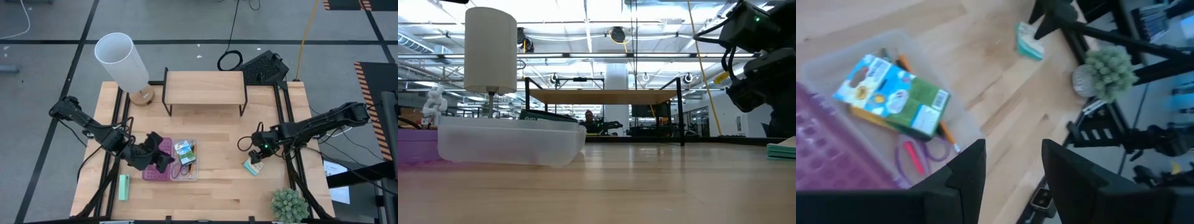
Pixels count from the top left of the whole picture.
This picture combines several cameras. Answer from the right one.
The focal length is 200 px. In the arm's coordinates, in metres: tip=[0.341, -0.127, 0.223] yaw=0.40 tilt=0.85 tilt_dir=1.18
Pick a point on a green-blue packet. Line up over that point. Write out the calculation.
Green-blue packet: at (892, 96)
Going straight down, the gripper lands at: (904, 154)
Gap right in the image ≈ -0.030 m
Gap up in the image ≈ 0.068 m
Image right, in the arm's axes = (cos(yaw), sin(yaw)) = (cos(0.40), sin(0.40)) = (0.921, 0.389)
Image up, in the arm's axes = (-sin(yaw), cos(yaw)) = (-0.389, 0.921)
Move = gap right × image right + gap up × image up = -0.030 × (0.921, 0.389) + 0.068 × (-0.389, 0.921) = (-0.054, 0.051) m
Target = tip + move = (0.341, -0.127) + (-0.054, 0.051) = (0.287, -0.076) m
Distance to move = √((-0.054)² + 0.051²) = 0.074 m
Lined up already (within 0.02 m)? 0.074 ≥ 0.02, so no
